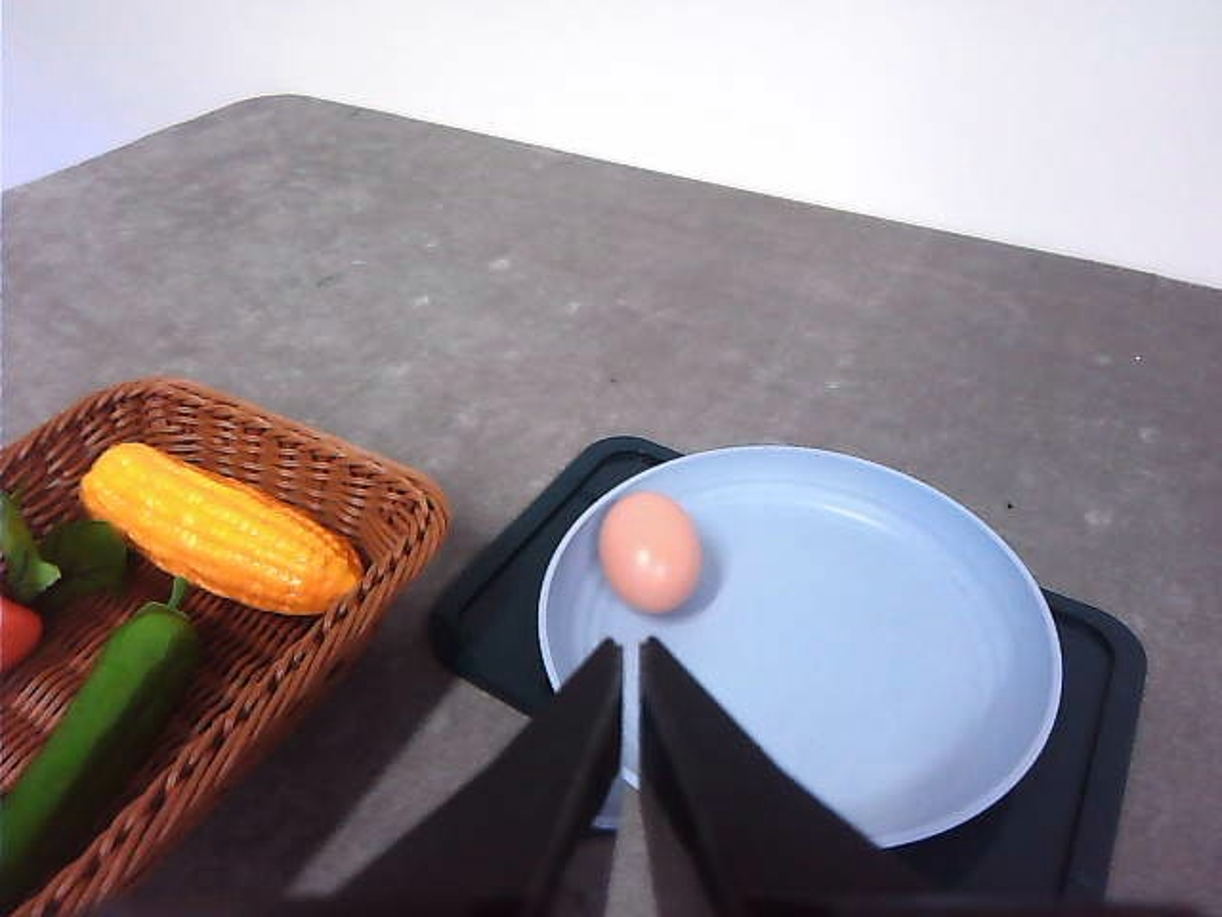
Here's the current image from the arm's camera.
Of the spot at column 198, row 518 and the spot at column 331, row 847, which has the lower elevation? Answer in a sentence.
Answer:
It's the spot at column 331, row 847.
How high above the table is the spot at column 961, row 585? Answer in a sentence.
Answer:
Its height is 0.7 inches.
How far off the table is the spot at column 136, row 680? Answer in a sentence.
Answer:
It's 1.7 inches up.
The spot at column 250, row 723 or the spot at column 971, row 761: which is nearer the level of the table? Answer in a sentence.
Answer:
It's the spot at column 971, row 761.
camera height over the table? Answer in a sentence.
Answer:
It's 11.8 inches up.
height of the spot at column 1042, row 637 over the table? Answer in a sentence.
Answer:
It's 1.3 inches up.
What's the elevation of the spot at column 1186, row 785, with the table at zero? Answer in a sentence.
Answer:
Its height is 0.0 inches.
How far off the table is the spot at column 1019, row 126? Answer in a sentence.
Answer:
It's 3.3 inches up.
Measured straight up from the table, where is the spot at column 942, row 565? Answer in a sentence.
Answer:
Its height is 0.7 inches.
